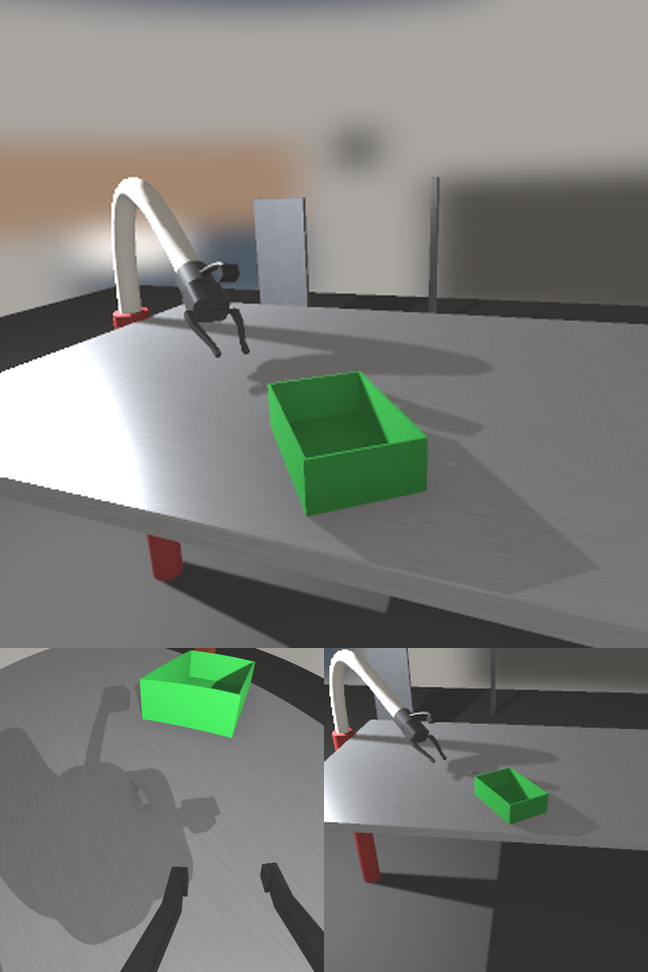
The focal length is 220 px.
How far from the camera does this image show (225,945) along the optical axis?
131mm

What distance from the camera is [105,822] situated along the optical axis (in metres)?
0.200

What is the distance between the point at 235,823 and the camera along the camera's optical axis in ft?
0.627

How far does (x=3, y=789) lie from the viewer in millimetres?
239

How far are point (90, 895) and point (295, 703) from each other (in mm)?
2831

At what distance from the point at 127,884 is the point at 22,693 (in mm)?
586

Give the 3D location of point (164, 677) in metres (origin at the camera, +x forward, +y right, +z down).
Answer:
(0.311, -0.005, -0.210)

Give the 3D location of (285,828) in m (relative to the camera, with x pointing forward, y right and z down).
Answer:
(0.183, 0.115, 0.018)

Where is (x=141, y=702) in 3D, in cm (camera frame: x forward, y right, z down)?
(28.4, -3.3, -14.8)

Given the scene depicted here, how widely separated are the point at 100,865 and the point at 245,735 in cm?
24.1

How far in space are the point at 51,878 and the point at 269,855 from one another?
18.8 centimetres

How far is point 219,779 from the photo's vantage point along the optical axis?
0.738 feet

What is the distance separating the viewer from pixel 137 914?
15.0 cm

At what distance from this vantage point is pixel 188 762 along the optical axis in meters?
0.243

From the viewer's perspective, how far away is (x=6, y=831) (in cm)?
20.1

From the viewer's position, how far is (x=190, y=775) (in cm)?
23.0
